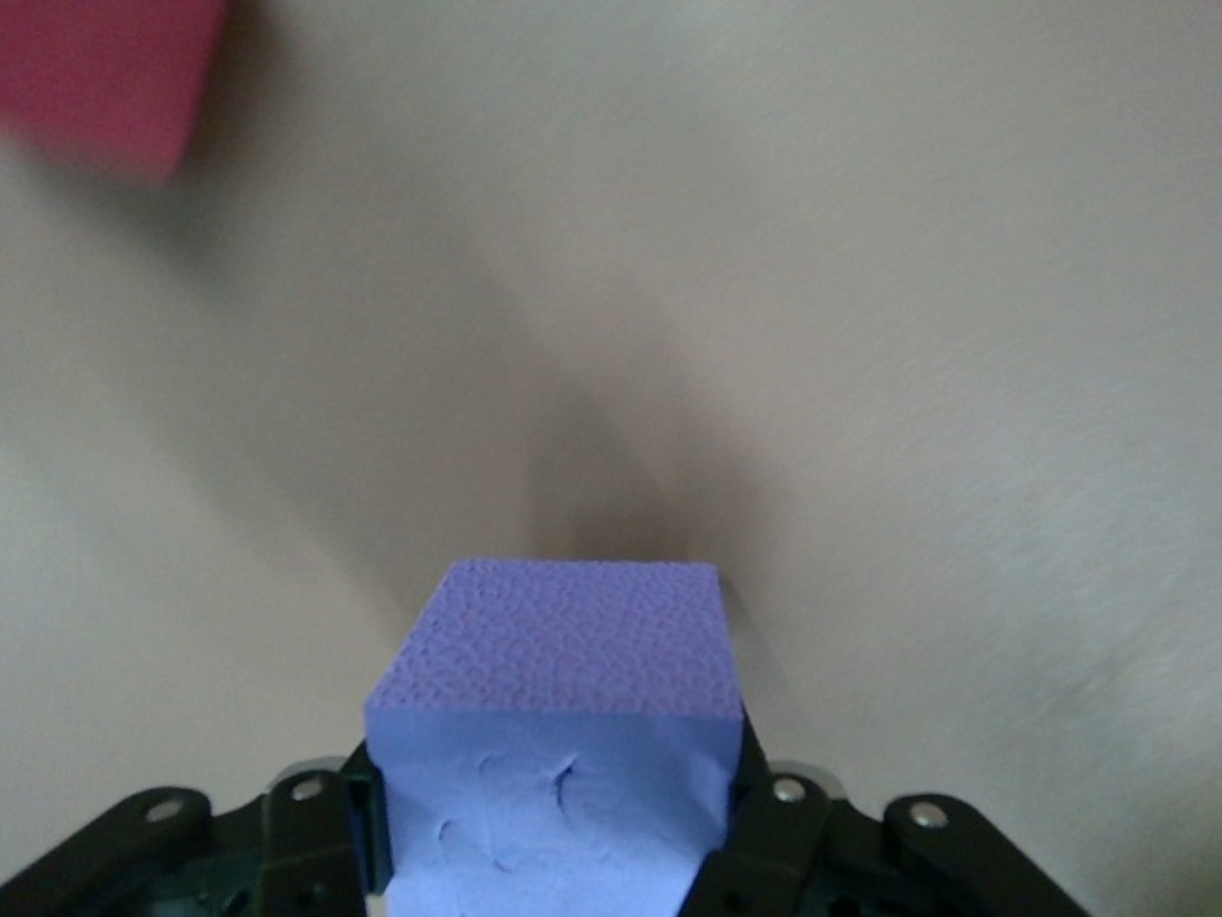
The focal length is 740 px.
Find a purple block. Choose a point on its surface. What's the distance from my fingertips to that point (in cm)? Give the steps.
Where the fingertips would meet: at (570, 746), depth ≈ 16.4 cm
Purple block: at (554, 717), depth ≈ 11.1 cm
Forward = object depth - fingertip depth = 11.1 - 16.4 = -5.3 cm
Right of the fingertips ≈ 0.1 cm
Down from the fingertips ≈ -2.5 cm
Total distance = sqrt(forward^2 + right^2 + down^2) = sqrt((-5.3)^2 + 0.1^2 + (-2.5)^2) = 5.9 cm
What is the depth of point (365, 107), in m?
0.170
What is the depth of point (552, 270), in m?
0.171
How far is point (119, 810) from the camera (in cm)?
10.8
